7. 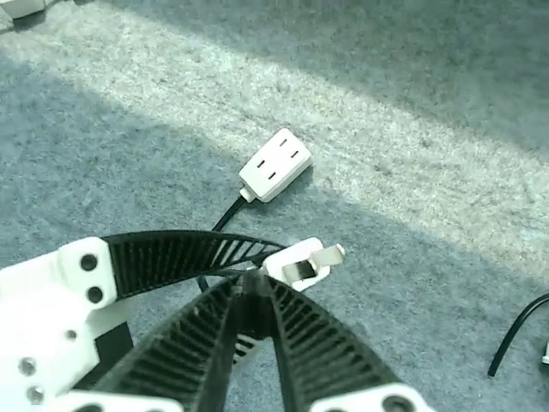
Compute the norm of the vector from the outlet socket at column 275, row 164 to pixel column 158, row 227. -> Roughly 99 mm
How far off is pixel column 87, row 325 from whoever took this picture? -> Roughly 119 mm
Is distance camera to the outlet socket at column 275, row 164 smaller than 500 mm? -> Yes
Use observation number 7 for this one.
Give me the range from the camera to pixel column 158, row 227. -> Roughly 287 mm
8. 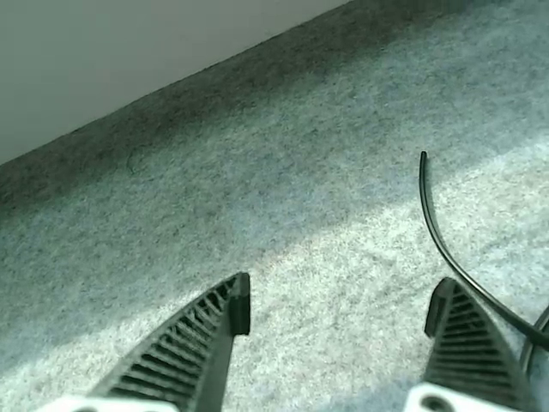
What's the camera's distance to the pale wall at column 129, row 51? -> Roughly 357 mm
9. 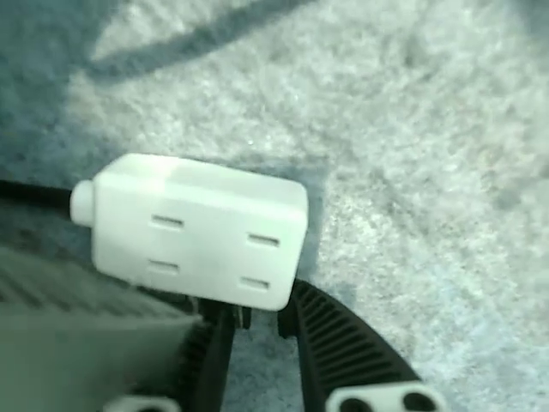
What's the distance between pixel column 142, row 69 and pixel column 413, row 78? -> Roughly 64 mm
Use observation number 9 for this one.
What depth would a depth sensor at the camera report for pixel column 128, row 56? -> Roughly 89 mm
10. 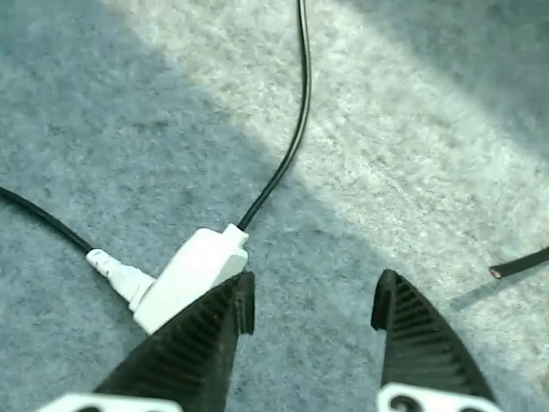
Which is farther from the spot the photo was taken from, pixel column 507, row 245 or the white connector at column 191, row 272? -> Pixel column 507, row 245
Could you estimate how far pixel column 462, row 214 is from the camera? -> Roughly 179 mm
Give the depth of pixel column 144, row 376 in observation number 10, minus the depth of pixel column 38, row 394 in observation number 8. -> -137 mm
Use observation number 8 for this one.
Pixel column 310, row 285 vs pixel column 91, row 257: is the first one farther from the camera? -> No
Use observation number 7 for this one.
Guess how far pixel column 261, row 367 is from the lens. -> Roughly 266 mm
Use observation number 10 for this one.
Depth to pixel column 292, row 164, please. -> Roughly 185 mm
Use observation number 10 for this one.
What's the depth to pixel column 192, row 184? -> Roughly 188 mm
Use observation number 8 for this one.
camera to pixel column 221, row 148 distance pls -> Roughly 296 mm
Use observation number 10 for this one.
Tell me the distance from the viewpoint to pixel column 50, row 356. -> Roughly 189 mm
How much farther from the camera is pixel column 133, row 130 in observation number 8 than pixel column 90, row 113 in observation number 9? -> 258 mm
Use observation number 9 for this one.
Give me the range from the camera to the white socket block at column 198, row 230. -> Roughly 86 mm
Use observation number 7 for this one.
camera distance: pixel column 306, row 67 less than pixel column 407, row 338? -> No
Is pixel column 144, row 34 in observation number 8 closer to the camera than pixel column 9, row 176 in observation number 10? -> No
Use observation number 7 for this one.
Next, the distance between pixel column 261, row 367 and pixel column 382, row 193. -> Roughly 150 mm
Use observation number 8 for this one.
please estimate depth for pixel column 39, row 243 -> Roughly 298 mm
